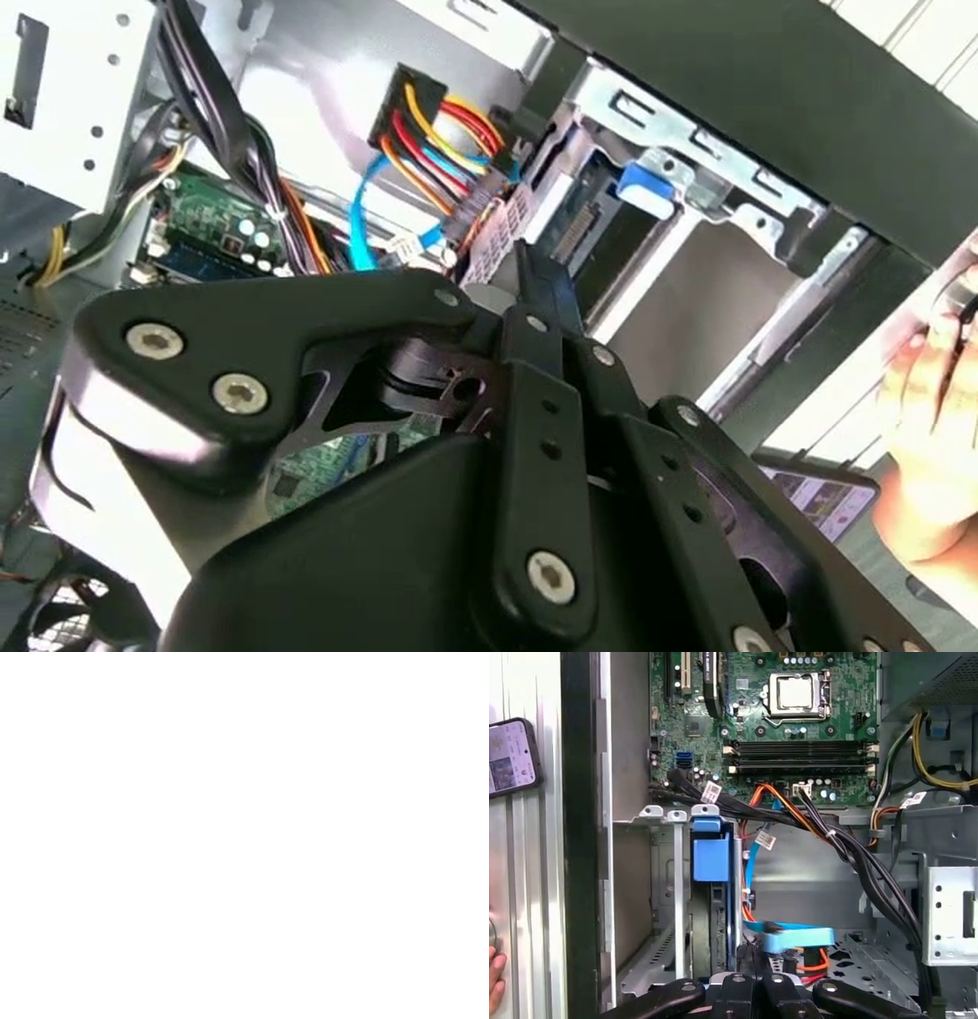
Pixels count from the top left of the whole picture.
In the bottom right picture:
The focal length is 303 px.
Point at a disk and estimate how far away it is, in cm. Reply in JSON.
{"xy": [712, 916], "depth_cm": 19.4}
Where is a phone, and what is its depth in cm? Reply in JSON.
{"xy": [511, 755], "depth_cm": 33.6}
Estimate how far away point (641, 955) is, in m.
0.255
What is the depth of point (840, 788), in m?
0.318
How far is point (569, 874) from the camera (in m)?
0.174
